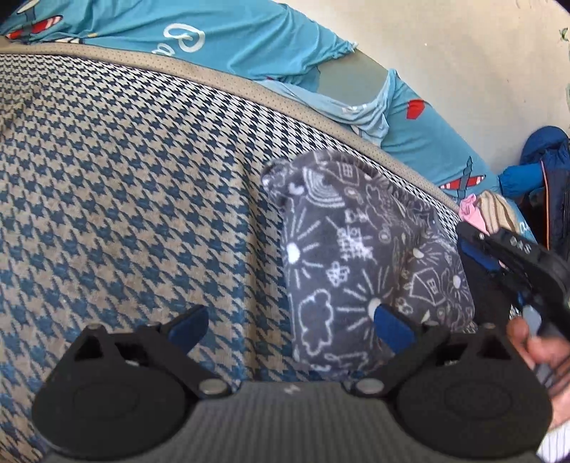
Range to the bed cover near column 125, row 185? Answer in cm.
Approximately 21.1 centimetres.
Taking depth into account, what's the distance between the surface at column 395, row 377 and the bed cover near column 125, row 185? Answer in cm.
They're about 25.5 centimetres apart.
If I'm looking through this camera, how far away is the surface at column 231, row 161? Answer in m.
0.289 metres or so.
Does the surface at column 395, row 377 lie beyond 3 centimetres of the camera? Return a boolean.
True
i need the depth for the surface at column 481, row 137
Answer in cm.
Maybe 62.9 centimetres.
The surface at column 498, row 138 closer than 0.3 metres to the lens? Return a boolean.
False
